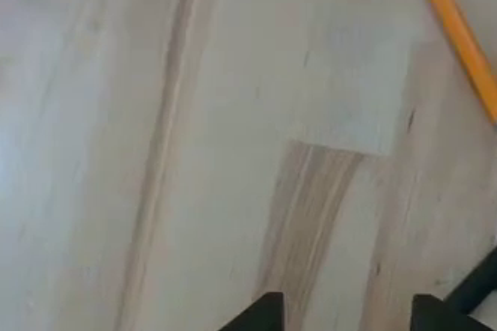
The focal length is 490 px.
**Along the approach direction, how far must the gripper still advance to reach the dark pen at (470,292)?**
6.5 centimeters

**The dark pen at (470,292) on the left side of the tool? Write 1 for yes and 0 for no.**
0

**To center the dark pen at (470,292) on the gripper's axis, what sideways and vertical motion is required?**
5.2 centimeters right, 2.8 centimeters down

